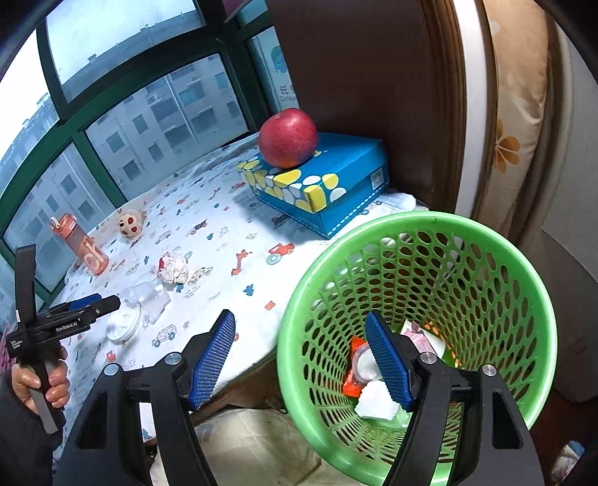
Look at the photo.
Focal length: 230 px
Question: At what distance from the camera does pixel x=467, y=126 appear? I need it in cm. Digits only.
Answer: 28.7

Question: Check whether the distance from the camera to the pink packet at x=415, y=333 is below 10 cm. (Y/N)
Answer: N.

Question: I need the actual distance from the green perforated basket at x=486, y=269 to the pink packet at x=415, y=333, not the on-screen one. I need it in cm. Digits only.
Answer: 14.4

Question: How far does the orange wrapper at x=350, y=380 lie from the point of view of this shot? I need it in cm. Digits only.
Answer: 30.3

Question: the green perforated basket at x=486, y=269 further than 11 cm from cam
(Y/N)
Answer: Y.

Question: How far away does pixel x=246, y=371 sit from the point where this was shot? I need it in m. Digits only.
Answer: 0.225

